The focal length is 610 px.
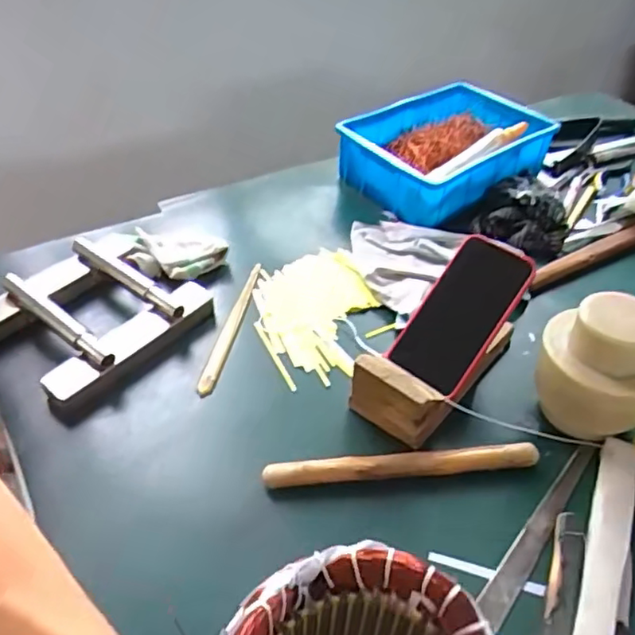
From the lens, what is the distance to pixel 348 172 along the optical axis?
89.7 centimetres

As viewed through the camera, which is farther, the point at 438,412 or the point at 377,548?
the point at 438,412

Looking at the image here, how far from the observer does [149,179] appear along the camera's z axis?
161.5 cm

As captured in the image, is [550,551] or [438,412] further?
[438,412]

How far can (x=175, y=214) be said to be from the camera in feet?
2.943

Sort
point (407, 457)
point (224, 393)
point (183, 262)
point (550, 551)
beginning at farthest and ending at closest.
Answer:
point (183, 262), point (224, 393), point (407, 457), point (550, 551)

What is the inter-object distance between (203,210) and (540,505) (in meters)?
0.620

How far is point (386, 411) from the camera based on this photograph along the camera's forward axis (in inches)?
22.76

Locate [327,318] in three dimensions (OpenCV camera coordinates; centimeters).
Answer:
(1.2, 0.1, 71.1)

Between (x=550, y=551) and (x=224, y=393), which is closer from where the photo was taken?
(x=550, y=551)

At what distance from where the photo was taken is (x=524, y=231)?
0.823m

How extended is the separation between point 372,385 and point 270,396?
11.3 centimetres

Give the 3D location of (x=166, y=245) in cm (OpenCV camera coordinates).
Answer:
(-18.4, -8.8, 74.4)

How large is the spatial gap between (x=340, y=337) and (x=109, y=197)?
1.195 m

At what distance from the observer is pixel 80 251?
69.9cm

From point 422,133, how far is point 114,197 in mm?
1017

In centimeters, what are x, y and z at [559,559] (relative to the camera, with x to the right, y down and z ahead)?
(19.4, 19.5, 49.1)

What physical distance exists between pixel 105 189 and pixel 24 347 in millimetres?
1114

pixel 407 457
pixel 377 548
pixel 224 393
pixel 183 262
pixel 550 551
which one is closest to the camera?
pixel 377 548

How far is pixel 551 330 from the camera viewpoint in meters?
0.588

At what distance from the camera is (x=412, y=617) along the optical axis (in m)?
0.331

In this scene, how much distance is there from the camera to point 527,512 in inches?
21.18

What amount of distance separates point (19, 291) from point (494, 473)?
0.515m
